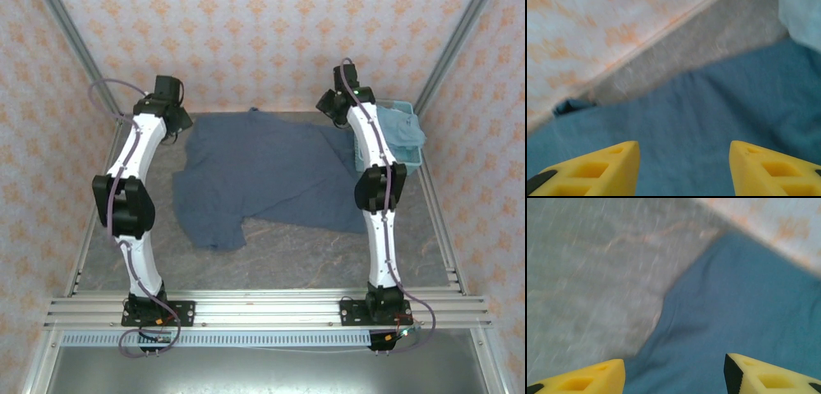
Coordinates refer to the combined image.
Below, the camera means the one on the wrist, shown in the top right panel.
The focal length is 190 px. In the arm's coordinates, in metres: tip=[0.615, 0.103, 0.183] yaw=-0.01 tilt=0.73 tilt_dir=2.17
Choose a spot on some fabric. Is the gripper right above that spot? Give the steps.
Fabric: at (686, 109)
Where the gripper would land: (741, 121)
Error right in the image ≈ -0.071 m
Error up in the image ≈ 0.013 m
Image right, in the arm's axes = (cos(yaw), sin(yaw)) = (cos(-0.01), sin(-0.01)) = (1.000, -0.010)
Image up, in the arm's axes = (-sin(yaw), cos(yaw)) = (0.010, 1.000)
Move = error right · image right + error up · image up = -0.071 · (1.000, -0.010) + 0.013 · (0.010, 1.000) = (-0.071, 0.014) m
Goal = tip + move = (0.615, 0.103) + (-0.071, 0.014) = (0.544, 0.117) m
Length of the move = √((-0.071)² + 0.014²) = 0.072 m
Lined up (within 0.02 m)? 0.072 ≥ 0.02, so no
